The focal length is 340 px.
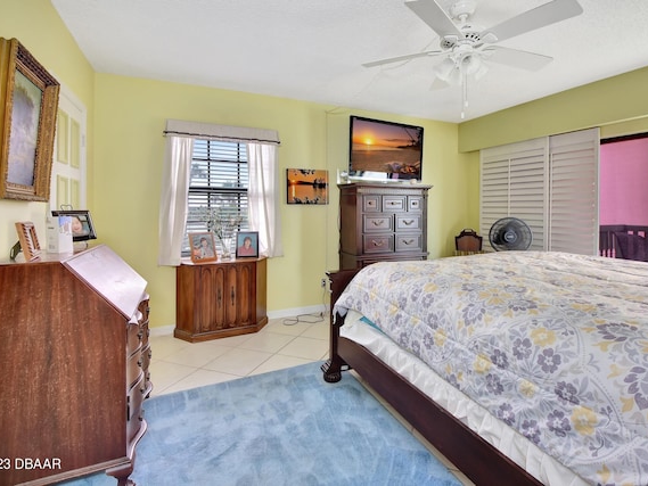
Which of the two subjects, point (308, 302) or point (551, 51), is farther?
point (308, 302)

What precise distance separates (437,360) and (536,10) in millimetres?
1739

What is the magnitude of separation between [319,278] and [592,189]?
3063 millimetres

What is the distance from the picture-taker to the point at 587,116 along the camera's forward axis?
3322 millimetres

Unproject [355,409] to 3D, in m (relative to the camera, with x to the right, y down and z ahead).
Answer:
(0.19, 0.98, 2.00)

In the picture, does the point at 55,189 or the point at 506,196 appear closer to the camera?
the point at 55,189

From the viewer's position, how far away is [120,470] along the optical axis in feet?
4.64

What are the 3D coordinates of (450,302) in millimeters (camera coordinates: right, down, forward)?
(556, 260, 1472)

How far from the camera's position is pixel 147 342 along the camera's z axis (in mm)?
1999

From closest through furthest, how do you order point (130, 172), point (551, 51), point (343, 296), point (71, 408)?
point (71, 408) → point (343, 296) → point (551, 51) → point (130, 172)

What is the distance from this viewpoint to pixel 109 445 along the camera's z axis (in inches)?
55.9

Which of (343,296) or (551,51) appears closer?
(343,296)

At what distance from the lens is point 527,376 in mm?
1065

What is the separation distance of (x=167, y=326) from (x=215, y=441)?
6.42 ft

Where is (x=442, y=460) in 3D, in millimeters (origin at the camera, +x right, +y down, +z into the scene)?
(562, 1029, 1591)

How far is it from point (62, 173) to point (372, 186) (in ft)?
8.75

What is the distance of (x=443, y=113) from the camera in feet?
14.2

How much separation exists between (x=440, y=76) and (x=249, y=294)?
2.52 meters

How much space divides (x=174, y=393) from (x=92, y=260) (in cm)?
108

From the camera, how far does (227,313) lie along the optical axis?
332cm

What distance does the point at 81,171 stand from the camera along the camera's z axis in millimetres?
2841

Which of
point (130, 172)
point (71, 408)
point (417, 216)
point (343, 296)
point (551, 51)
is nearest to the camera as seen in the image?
point (71, 408)

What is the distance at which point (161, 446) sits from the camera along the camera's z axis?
67.9 inches
